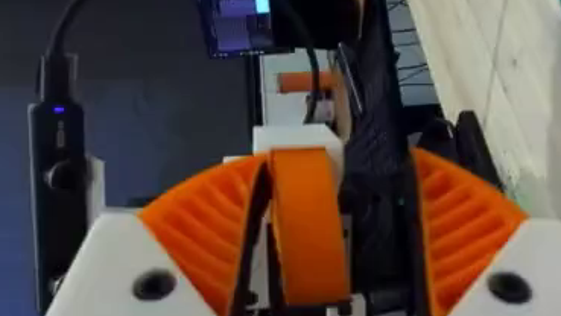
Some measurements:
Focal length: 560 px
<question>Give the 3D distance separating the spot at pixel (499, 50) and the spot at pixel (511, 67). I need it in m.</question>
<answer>0.024 meters</answer>
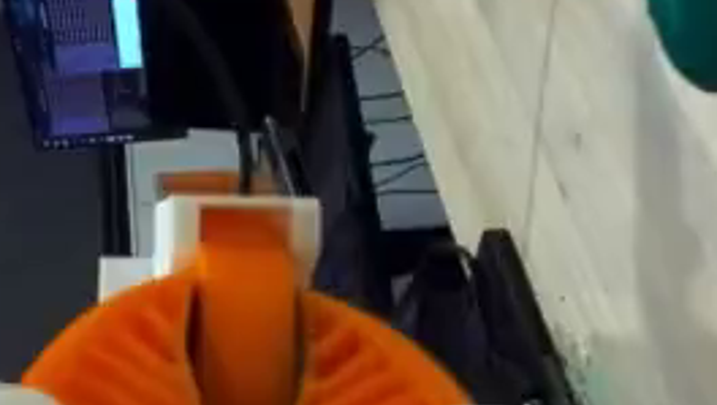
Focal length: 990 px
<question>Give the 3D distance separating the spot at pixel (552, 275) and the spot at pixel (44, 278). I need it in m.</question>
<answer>1.683 meters</answer>
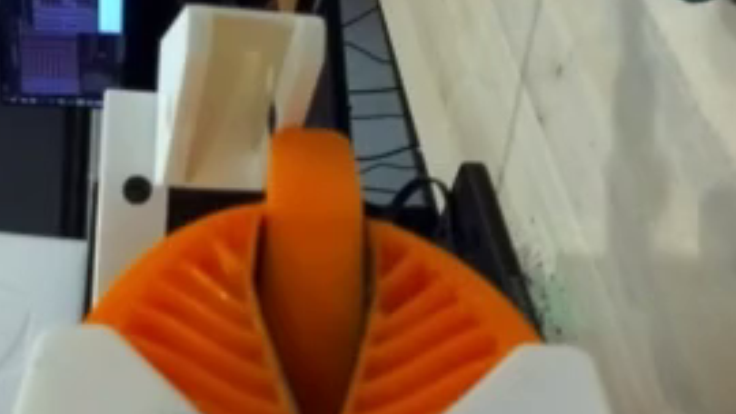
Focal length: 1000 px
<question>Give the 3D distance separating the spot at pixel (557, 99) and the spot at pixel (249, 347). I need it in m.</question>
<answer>0.309 meters</answer>
